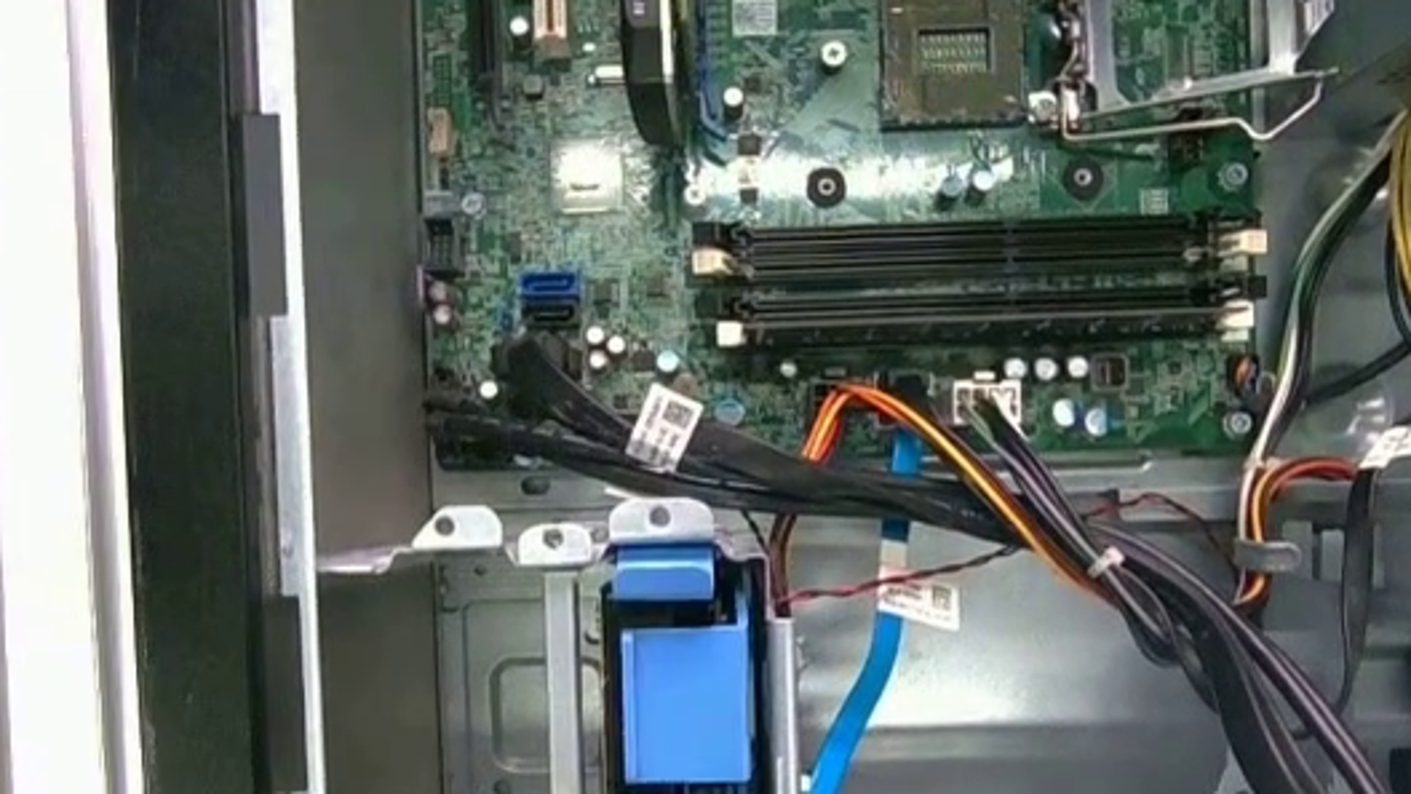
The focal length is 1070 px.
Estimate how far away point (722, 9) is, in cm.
31.5
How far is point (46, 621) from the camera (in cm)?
34.8
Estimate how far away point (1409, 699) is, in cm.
31.6
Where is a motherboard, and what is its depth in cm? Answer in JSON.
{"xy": [752, 159], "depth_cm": 31.5}
